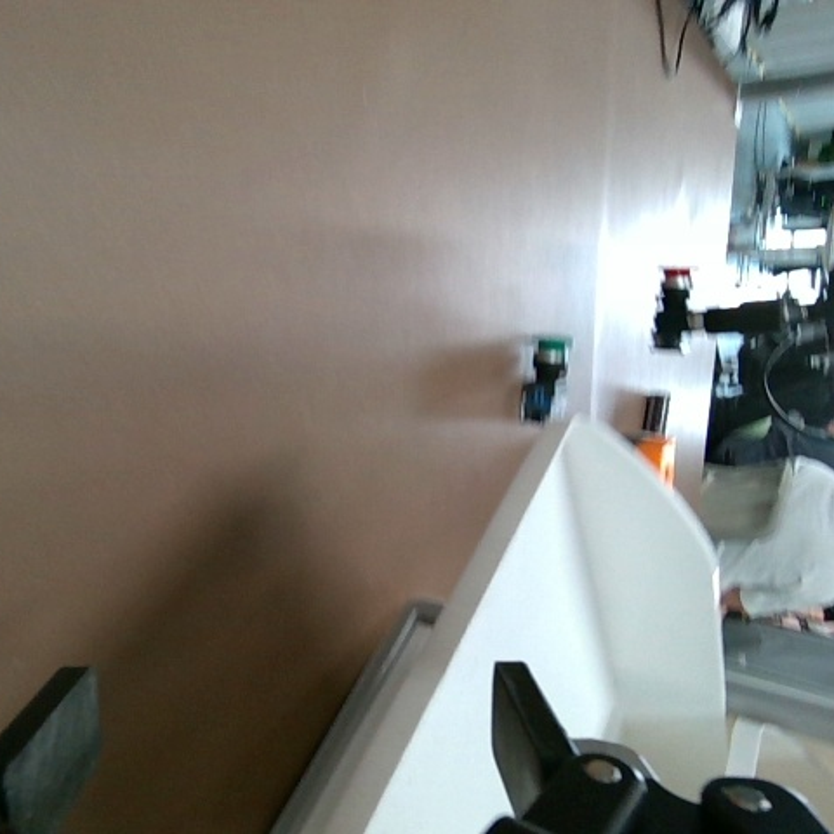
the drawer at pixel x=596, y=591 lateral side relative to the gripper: Right
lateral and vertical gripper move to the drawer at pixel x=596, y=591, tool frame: 6.0 in right, 1.9 in down
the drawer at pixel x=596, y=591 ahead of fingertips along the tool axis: 8.0 in
